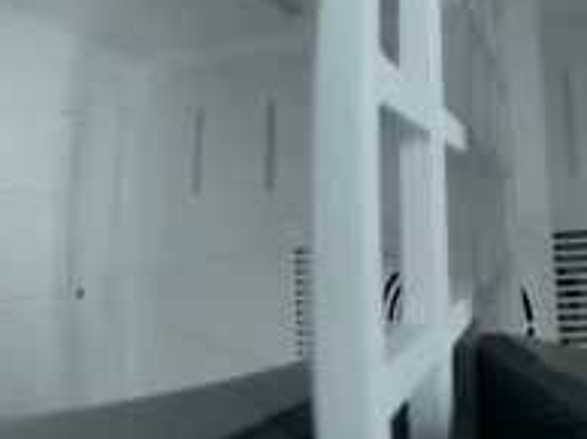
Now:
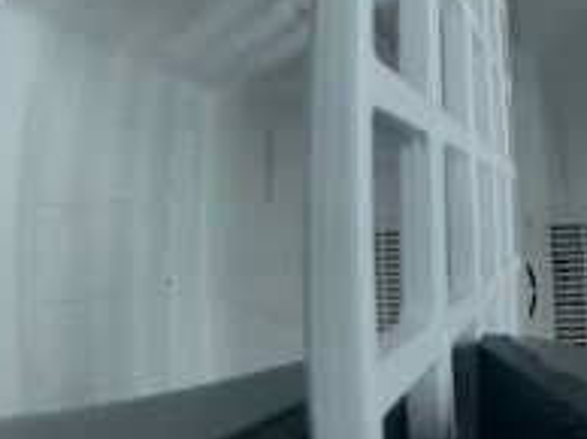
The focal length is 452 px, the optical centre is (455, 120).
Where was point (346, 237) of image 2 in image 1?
moved
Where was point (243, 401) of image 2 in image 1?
on the gripper
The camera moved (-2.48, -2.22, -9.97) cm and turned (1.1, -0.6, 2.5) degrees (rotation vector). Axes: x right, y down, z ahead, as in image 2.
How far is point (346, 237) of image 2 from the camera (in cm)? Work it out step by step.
Match in image 1: it moved, so can't triangulate
Depth by eye ≈ 5.5 cm
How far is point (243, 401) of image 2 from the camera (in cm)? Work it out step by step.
Match in image 1: it moves with the camera, so can't triangulate
Depth by eye ≈ 6.1 cm
